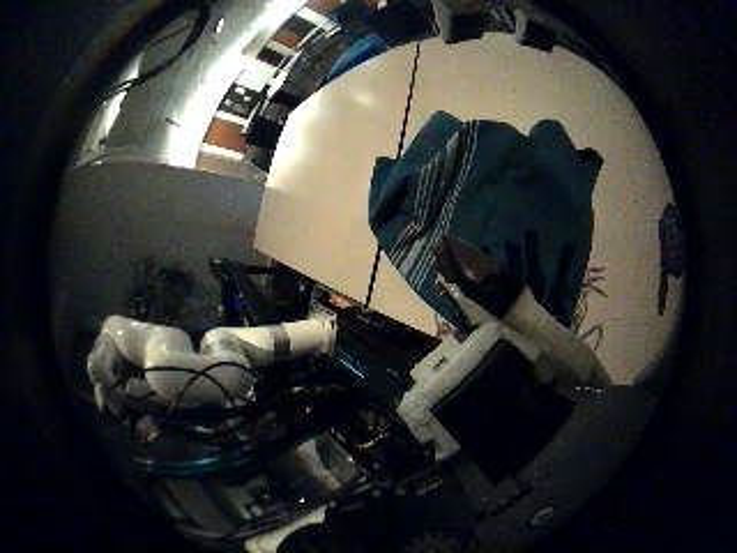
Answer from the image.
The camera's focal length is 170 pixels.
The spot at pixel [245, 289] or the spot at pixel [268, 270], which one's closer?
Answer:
the spot at pixel [245, 289]
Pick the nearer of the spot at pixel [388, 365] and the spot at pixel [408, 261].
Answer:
the spot at pixel [408, 261]
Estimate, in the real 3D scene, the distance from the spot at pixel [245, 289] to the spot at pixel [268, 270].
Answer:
553 mm
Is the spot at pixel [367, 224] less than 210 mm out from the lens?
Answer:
no
